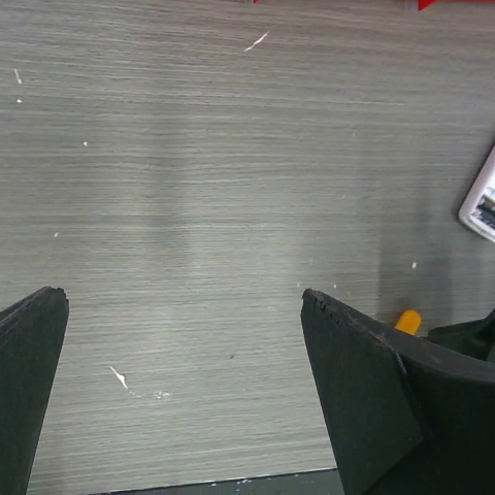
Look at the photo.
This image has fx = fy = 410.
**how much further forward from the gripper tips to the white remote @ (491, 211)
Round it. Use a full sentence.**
The gripper's remaining advance to be level with the white remote @ (491, 211) is 17 cm.

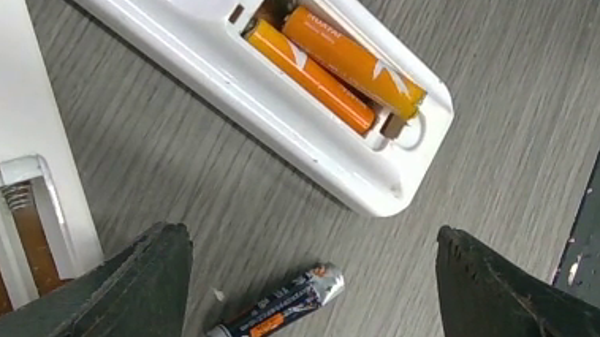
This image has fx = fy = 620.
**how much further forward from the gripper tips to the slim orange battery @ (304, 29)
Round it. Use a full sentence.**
The gripper's remaining advance to be level with the slim orange battery @ (304, 29) is 5 cm.

